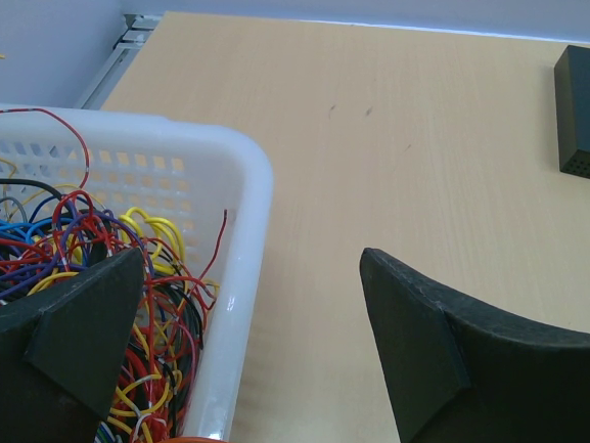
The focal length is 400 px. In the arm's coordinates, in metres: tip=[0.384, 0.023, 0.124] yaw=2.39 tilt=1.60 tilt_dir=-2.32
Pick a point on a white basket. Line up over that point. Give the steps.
White basket: at (184, 171)
Spot straight below the gripper: (252, 265)
Gap right in the image: about -0.037 m
Gap up in the image: about 0.064 m
Image right, in the arm's axes = (cos(yaw), sin(yaw)) = (cos(2.39), sin(2.39)) = (-0.731, 0.683)
Image up, in the arm's axes = (-sin(yaw), cos(yaw)) = (-0.683, -0.731)
Move = gap right * image right + gap up * image up = -0.037 * (-0.731, 0.683) + 0.064 * (-0.683, -0.731) = (-0.017, -0.072) m
New position = tip + move = (0.384, 0.023) + (-0.017, -0.072) = (0.367, -0.049) m
Length of the move = sqrt((-0.017)^2 + (-0.072)^2) = 0.074 m
Lined up already (within 0.02 m)? 0.074 >= 0.02, so no
